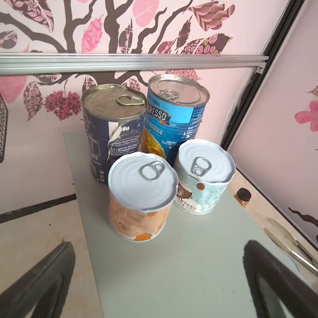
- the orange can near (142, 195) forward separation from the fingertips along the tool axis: 7.6 centimeters.
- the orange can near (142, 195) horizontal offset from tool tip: Left: 1.2 centimeters.
